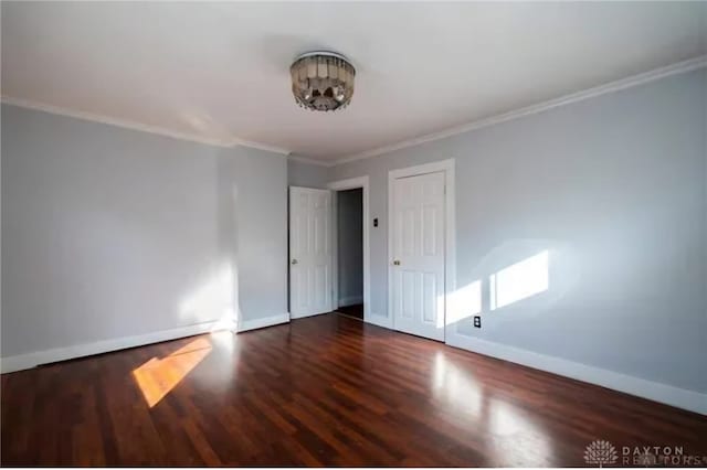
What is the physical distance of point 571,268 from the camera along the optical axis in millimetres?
2990

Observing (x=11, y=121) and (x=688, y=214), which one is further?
(x=11, y=121)

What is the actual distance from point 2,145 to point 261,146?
8.19 feet

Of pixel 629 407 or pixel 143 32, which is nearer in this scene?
pixel 143 32

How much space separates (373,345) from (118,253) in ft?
9.83

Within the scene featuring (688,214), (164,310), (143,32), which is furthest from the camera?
(164,310)

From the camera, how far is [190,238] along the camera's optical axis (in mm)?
4203

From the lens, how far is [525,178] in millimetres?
3309

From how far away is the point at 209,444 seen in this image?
2021 millimetres

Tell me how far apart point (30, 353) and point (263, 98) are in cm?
325

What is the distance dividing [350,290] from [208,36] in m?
4.72

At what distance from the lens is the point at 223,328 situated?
4531mm

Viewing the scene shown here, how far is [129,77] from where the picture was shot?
2.64 metres

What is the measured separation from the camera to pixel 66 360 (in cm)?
337

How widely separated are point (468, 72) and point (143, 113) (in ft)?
10.2

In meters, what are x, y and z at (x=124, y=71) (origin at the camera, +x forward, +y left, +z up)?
(2.53, 1.72, 1.23)

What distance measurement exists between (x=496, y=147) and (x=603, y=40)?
1422 millimetres

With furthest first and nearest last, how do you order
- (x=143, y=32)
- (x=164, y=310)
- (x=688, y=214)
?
(x=164, y=310), (x=688, y=214), (x=143, y=32)

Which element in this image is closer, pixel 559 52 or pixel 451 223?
pixel 559 52

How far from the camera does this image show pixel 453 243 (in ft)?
12.7

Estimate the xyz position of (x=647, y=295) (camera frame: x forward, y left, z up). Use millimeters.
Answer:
(2605, -2273, -465)

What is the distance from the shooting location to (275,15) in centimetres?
190

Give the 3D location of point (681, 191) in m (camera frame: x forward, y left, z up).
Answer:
(2.47, -2.39, 0.32)
